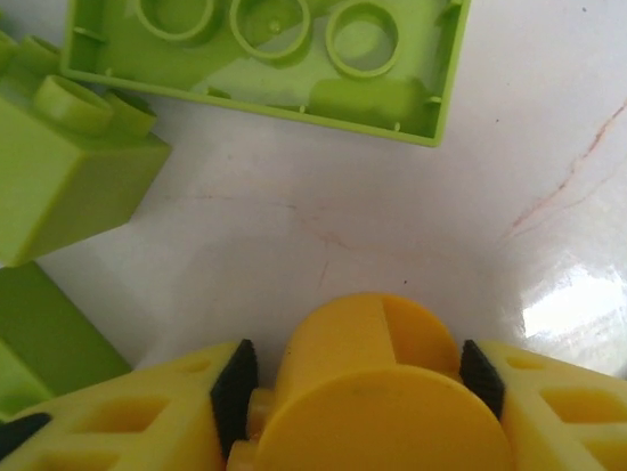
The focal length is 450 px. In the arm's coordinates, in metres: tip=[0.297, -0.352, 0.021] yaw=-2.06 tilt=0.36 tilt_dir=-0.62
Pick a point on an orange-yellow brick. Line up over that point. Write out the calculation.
Orange-yellow brick: pixel (373, 425)
Where the gripper would land: (358, 363)
Gap right in the image ≈ 0.001 m
Gap up in the image ≈ 0.007 m, after correcting for the viewing angle (in raw pixels, the point is below the landing spot)
Image right, in the arm's axes = (cos(yaw), sin(yaw)) = (cos(-2.06), sin(-2.06)) = (-0.470, -0.883)
Image up, in the arm's axes = (-sin(yaw), cos(yaw)) = (0.883, -0.470)
Move = gap right × image right + gap up × image up = 0.001 × (-0.470, -0.883) + 0.007 × (0.883, -0.470) = (0.006, -0.004) m
Target = tip + move = (0.297, -0.352) + (0.006, -0.004) = (0.303, -0.356) m
Length of the move = √(0.006² + (-0.004)²) = 0.007 m
Lined up before moving (within 0.02 m)? 0.007 < 0.02, so yes
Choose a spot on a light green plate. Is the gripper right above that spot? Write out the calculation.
Light green plate: pixel (270, 26)
Where the gripper would land: (358, 363)
Gap right in the image ≈ -0.015 m
Gap up in the image ≈ 0.067 m
Image right, in the arm's axes = (cos(yaw), sin(yaw)) = (cos(-2.06), sin(-2.06)) = (-0.470, -0.883)
Image up, in the arm's axes = (-sin(yaw), cos(yaw)) = (0.883, -0.470)
Move = gap right × image right + gap up × image up = -0.015 × (-0.470, -0.883) + 0.067 × (0.883, -0.470) = (0.066, -0.018) m
Target = tip + move = (0.297, -0.352) + (0.066, -0.018) = (0.363, -0.370) m
Length of the move = √(0.066² + (-0.018)²) = 0.068 m
Lined up (within 0.02 m)? 0.068 ≥ 0.02, so no
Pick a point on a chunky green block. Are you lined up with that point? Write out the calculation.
Chunky green block: pixel (54, 163)
Where the gripper would land: (358, 363)
Gap right in the image ≈ -0.043 m
Gap up in the image ≈ 0.042 m
Image right, in the arm's axes = (cos(yaw), sin(yaw)) = (cos(-2.06), sin(-2.06)) = (-0.470, -0.883)
Image up, in the arm's axes = (-sin(yaw), cos(yaw)) = (0.883, -0.470)
Move = gap right × image right + gap up × image up = -0.043 × (-0.470, -0.883) + 0.042 × (0.883, -0.470) = (0.057, 0.018) m
Target = tip + move = (0.297, -0.352) + (0.057, 0.018) = (0.354, -0.334) m
Length of the move = √(0.057² + 0.018²) = 0.060 m
Lined up (within 0.02 m)? 0.060 ≥ 0.02, so no
